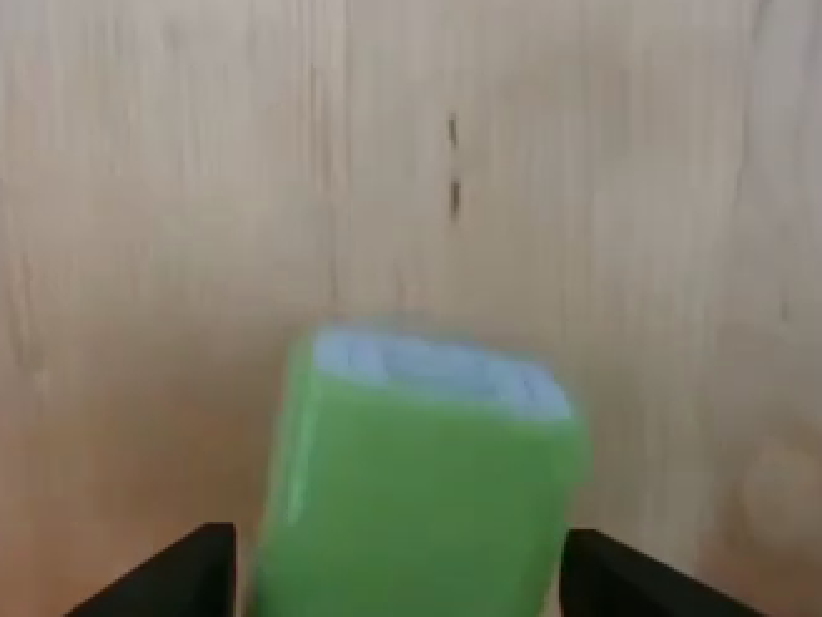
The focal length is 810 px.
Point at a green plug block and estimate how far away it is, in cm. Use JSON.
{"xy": [432, 432], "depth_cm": 8.8}
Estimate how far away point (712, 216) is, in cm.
10.0
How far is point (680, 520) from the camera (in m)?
0.111
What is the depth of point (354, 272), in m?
0.106
